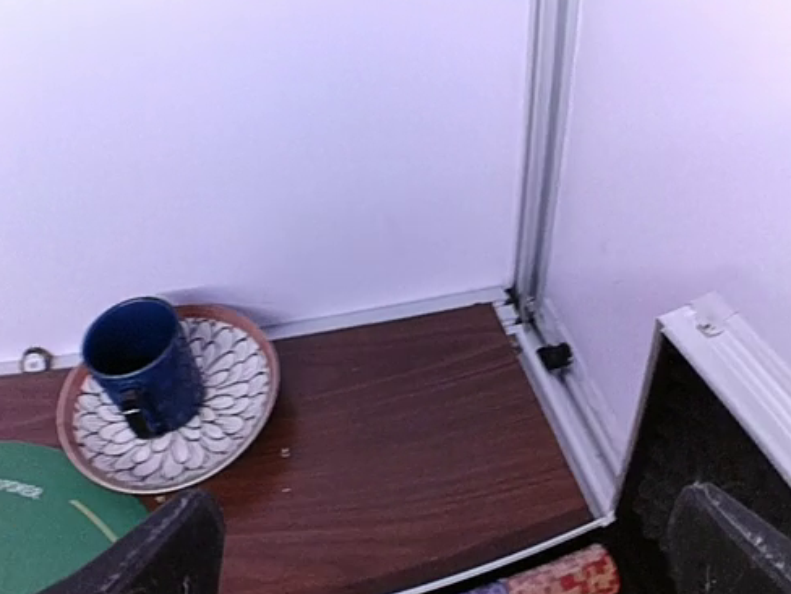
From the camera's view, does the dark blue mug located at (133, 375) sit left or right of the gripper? left
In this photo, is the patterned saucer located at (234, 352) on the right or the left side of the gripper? left
